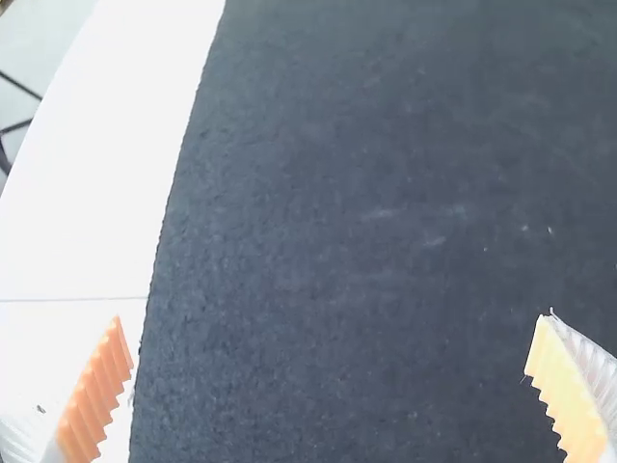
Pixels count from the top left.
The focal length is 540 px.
* **the surface at (384, 231) range from camera:** 38.7 centimeters
* **depth at the surface at (459, 258):** 36.6 centimeters
* **farther from viewpoint the surface at (88, 281) vs the surface at (496, 240):** the surface at (88, 281)
* **the surface at (289, 379) z-depth:** 34.0 centimeters
* **nearest to cam (the surface at (405, 179)|the surface at (332, 334)):** the surface at (332, 334)
